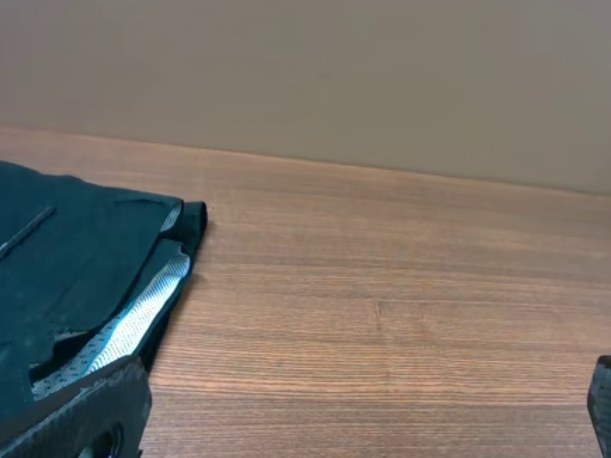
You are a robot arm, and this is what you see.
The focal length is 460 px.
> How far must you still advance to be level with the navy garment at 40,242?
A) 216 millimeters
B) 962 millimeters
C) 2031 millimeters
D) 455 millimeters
A
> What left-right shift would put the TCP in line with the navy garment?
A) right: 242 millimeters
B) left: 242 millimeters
B
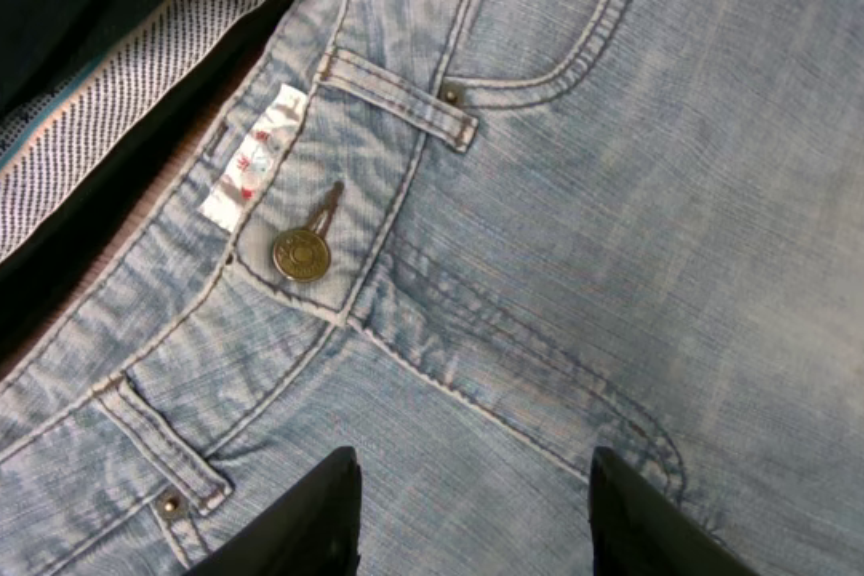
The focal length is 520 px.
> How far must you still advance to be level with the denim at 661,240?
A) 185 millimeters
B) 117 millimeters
B
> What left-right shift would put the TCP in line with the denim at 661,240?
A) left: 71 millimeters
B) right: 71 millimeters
B
